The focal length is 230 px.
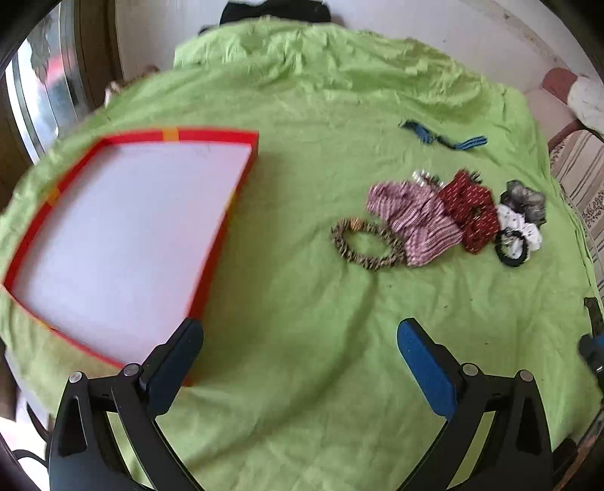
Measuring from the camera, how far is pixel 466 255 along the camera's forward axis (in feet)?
0.681

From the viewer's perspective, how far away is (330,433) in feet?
0.355

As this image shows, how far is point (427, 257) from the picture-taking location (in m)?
0.180

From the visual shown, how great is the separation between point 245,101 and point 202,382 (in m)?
0.444

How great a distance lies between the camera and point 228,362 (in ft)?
0.422

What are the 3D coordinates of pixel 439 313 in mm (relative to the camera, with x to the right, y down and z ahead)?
(116, 51, 164)

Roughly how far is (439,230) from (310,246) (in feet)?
0.384

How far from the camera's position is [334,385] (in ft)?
0.418

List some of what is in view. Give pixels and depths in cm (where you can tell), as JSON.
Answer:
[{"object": "leopard-print elastic ring", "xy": [364, 241]}, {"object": "dark red dotted scrunchie", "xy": [471, 211], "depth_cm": 21.1}, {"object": "blue-and-black braided band", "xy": [441, 137]}, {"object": "white floor", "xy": [124, 233], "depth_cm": 16.9}, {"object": "pink-and-white striped fabric scrunchie", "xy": [415, 223], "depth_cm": 19.0}, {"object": "thin black hair tie", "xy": [512, 249]}]

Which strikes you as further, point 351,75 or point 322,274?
point 351,75

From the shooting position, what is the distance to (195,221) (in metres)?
0.189

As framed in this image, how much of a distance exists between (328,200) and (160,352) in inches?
7.71

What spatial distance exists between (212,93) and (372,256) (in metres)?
0.451

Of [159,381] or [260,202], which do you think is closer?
[159,381]

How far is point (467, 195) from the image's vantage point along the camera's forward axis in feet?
0.690

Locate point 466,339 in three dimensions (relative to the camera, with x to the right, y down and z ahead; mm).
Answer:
(140, 73, 149)

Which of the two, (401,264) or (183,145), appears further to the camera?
(183,145)

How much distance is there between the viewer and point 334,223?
0.684 feet
